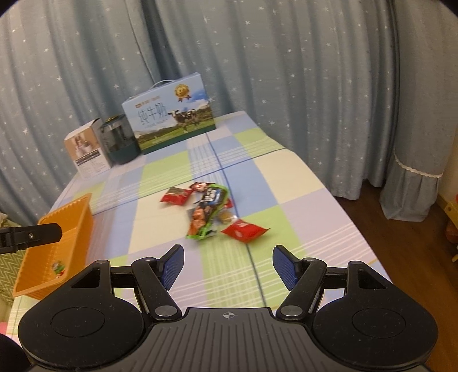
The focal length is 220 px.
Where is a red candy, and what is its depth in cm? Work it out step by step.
Pixel: (240, 230)
Opposite edges: (241, 241), (247, 222)
Span in pixels = √((247 - 241)² + (241 - 222)²) = 20 px
Real span ≈ 3.0 cm
Distance from the camera = focal length × real span / span in pixels = 220 × 3.0 / 20 = 33.0 cm
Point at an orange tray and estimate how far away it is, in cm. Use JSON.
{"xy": [73, 220], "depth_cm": 46.8}
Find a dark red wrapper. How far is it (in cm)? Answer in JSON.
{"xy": [177, 197], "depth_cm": 43.1}
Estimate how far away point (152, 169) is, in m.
0.602
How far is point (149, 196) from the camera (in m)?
0.502
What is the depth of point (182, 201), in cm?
43.0
